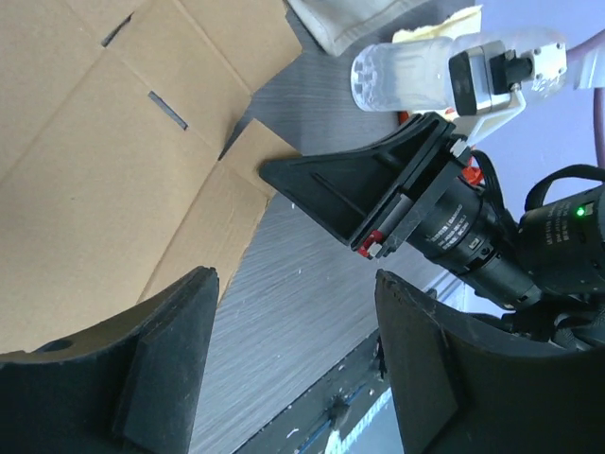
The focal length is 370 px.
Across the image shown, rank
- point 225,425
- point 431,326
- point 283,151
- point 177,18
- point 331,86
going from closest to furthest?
point 431,326
point 177,18
point 283,151
point 225,425
point 331,86

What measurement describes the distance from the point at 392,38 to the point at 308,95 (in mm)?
174

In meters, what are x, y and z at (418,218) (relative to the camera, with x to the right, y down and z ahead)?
(0.072, -0.006, 0.232)

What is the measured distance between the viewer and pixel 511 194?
2.333 ft

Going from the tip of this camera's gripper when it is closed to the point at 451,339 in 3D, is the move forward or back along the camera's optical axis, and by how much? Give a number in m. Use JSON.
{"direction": "back", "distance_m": 0.073}

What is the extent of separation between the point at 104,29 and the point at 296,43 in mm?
155

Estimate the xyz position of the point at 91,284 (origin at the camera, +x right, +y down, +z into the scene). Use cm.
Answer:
(-11.4, 3.0, 19.7)

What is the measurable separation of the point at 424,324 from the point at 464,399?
2.2 centimetres

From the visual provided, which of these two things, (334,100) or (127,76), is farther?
(334,100)

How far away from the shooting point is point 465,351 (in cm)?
6.8

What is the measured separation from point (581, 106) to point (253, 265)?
0.646m

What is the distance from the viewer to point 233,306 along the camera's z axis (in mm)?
282

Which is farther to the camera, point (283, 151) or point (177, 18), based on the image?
point (283, 151)

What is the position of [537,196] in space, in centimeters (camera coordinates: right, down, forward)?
(15.7, -2.2, 24.7)

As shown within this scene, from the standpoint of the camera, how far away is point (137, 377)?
0.076 metres

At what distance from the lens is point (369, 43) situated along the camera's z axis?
15.08 inches

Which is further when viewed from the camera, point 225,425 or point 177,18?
point 225,425

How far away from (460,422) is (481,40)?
1.010 ft

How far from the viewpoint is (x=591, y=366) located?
0.043 meters

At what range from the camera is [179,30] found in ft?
0.718

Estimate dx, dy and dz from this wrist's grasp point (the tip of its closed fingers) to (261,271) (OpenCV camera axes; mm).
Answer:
(-31, 16, 151)

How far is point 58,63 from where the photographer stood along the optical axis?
173 mm

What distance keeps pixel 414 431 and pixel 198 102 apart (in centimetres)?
21.5

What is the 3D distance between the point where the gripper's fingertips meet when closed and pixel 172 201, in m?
0.117

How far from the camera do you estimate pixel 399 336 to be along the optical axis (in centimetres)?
11.2

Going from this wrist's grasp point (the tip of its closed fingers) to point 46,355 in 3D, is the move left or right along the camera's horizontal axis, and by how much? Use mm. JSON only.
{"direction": "left", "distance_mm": 38}

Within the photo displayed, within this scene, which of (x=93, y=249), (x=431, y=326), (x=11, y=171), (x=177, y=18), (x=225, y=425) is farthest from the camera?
(x=225, y=425)
